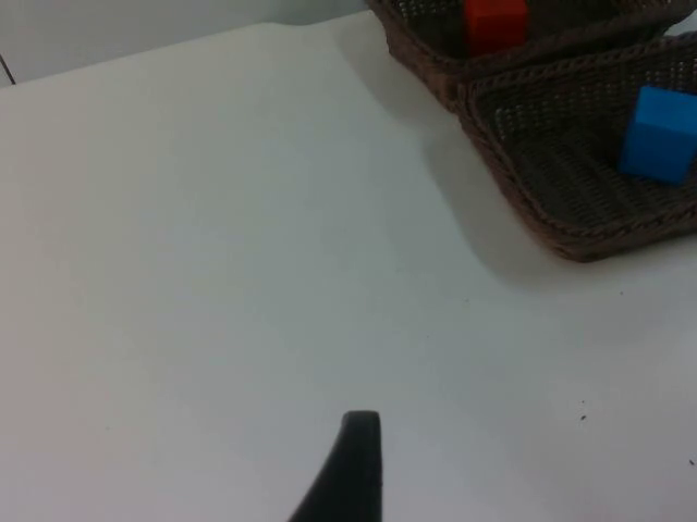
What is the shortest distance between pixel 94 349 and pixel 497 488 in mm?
292

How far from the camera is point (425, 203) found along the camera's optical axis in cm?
55.7

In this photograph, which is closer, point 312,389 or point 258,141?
point 312,389

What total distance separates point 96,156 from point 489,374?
1.339 ft

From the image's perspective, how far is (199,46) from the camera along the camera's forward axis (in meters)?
0.727

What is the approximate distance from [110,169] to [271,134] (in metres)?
0.148

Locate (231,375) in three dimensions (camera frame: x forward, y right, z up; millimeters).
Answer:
(461, -83, -71)

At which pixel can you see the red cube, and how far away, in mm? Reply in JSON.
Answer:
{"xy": [496, 22], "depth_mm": 609}

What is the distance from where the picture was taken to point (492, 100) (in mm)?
554

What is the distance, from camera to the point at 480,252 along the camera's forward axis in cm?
52.0

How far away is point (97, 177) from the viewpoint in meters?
0.600

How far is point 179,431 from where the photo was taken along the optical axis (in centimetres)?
43.6

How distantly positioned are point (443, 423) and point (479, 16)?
1.234ft

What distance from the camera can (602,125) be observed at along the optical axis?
22.97 inches

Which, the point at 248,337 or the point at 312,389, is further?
the point at 248,337

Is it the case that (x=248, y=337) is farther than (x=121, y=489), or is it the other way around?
(x=248, y=337)

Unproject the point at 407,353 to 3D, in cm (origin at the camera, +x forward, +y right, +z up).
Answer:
(46.4, 3.9, -5.6)

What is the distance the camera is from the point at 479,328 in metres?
0.475
